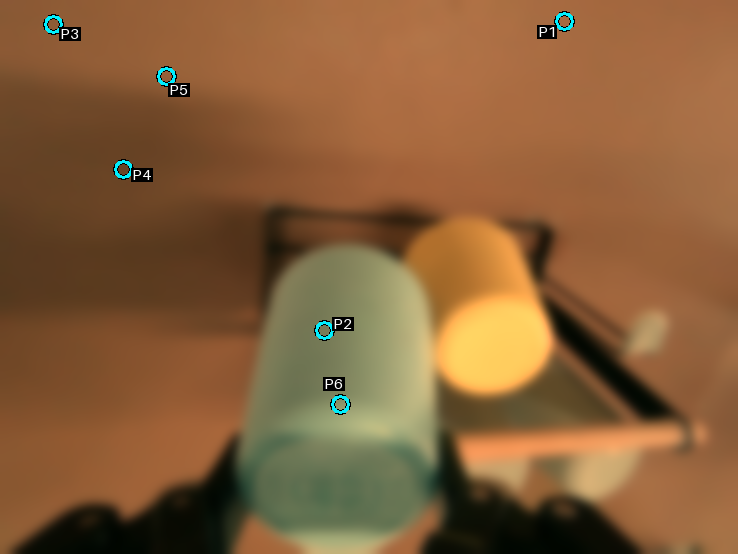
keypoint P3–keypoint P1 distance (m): 0.319
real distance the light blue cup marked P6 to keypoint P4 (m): 0.251
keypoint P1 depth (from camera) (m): 0.308
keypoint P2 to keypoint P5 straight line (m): 0.220
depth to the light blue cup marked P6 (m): 0.117
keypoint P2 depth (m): 0.141
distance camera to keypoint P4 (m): 0.287
